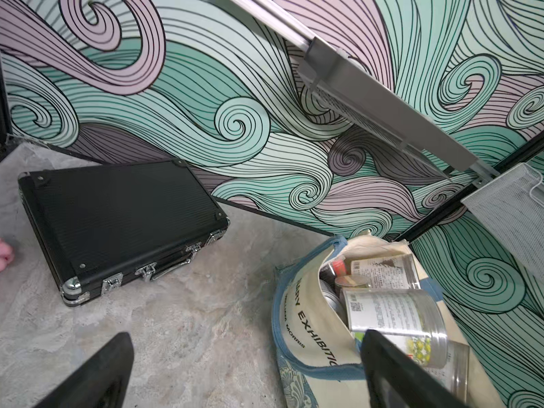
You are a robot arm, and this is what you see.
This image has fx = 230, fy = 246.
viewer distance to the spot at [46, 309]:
26.6 cm.
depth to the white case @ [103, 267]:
Not in view.
